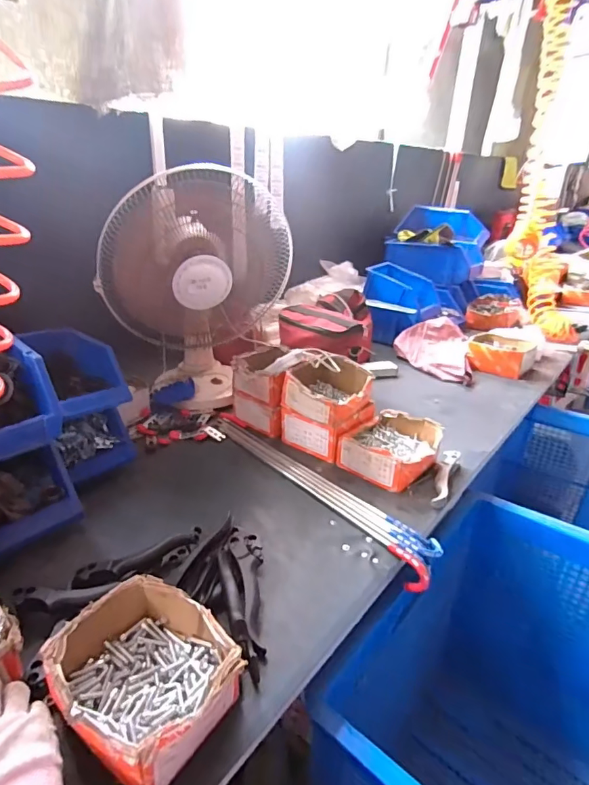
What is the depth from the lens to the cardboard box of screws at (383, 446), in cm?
84.9
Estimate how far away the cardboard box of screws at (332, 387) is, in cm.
91.2
